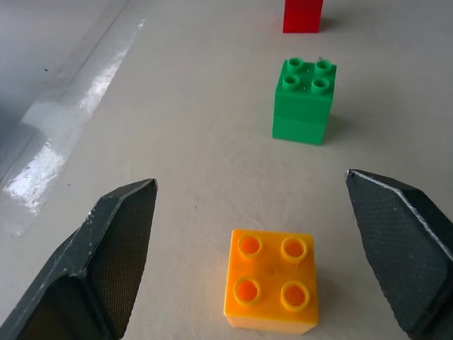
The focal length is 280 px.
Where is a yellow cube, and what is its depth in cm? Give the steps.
Location: (271, 295)
Edge pixels: (227, 278), (316, 284)
Span in the image = √((316 − 227)² + (284 − 278)²) = 89 px
Real span ≈ 3.2 cm
Depth = focal length × real span / span in the image = 280 × 3.2 / 89 = 10.1 cm
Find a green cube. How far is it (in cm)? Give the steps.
Location: (304, 91)
Edge pixels: (297, 141), (308, 63)
Span in the image = √((308 − 297)² + (141 − 63)²) = 79 px
Real span ≈ 4.5 cm
Depth = focal length × real span / span in the image = 280 × 4.5 / 79 = 15.9 cm
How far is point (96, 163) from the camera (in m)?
0.174
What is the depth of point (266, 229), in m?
0.140
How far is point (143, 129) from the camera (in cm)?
18.8
